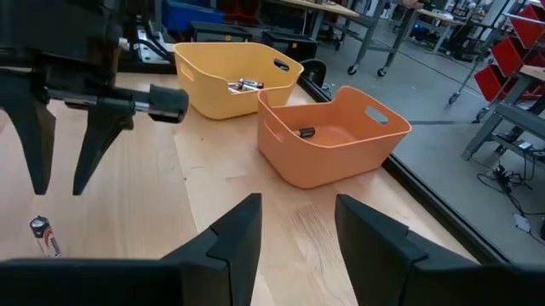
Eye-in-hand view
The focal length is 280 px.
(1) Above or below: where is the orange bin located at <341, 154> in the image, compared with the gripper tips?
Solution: above
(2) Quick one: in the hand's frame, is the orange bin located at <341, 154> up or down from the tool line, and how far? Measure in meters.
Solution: 0.059 m down
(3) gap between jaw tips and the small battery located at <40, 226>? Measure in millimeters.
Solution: 202 mm
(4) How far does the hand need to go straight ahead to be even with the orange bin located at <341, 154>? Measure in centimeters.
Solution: 21.1 cm
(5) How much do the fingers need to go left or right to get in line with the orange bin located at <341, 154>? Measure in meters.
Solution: 0.068 m to the right
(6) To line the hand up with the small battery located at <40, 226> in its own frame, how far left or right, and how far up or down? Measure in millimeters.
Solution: 179 mm to the left / 62 mm down
